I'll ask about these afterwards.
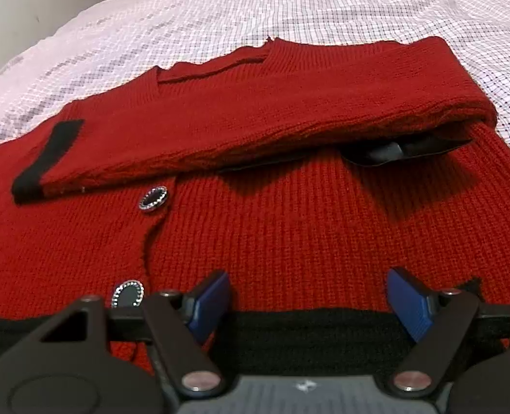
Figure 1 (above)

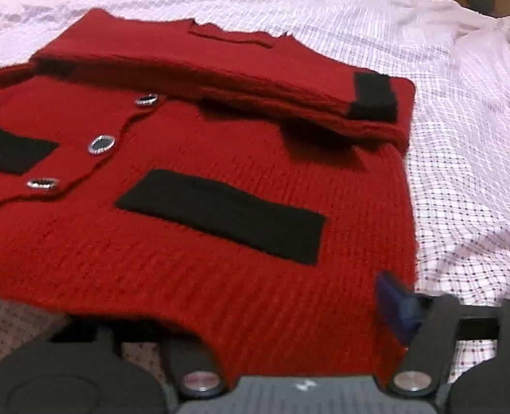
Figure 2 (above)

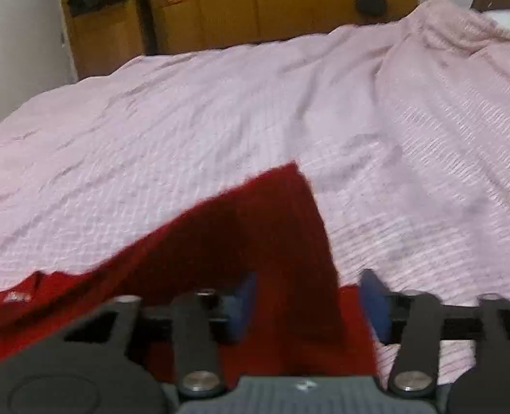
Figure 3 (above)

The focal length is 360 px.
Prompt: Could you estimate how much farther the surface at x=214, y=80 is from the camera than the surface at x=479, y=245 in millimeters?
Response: 581 mm farther.

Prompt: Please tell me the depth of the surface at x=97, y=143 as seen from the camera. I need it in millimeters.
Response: About 625 mm from the camera.

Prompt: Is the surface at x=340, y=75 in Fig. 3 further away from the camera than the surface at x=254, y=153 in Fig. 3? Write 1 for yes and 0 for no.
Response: 1

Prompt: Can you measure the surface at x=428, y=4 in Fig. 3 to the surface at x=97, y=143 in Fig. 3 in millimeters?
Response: 1124 mm or so.

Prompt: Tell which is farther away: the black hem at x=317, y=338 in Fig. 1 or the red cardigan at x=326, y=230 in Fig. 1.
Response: The more distant is the red cardigan.

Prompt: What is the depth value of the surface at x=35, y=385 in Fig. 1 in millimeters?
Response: Estimated at 52 mm.

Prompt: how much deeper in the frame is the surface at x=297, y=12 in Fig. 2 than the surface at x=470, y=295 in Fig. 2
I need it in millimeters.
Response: The surface at x=297, y=12 in Fig. 2 sits 393 mm further back.

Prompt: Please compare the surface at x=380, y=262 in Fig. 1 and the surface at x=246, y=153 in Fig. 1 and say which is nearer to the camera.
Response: The surface at x=380, y=262 in Fig. 1 is closest.

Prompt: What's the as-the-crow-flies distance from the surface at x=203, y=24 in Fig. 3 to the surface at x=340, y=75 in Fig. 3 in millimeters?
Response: It comes to 1995 mm.

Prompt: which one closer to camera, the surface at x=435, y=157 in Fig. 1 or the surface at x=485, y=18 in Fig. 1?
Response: The surface at x=435, y=157 in Fig. 1 is closer to the camera.

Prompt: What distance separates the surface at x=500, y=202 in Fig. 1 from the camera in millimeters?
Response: I'd say 153 mm.

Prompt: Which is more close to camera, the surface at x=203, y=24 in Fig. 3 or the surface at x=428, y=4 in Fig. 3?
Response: Going with the surface at x=428, y=4 in Fig. 3.

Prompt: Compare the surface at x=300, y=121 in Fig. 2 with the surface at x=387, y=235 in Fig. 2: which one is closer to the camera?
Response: Should be the surface at x=387, y=235 in Fig. 2.

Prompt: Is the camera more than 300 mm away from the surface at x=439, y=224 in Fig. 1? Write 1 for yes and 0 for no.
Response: 0

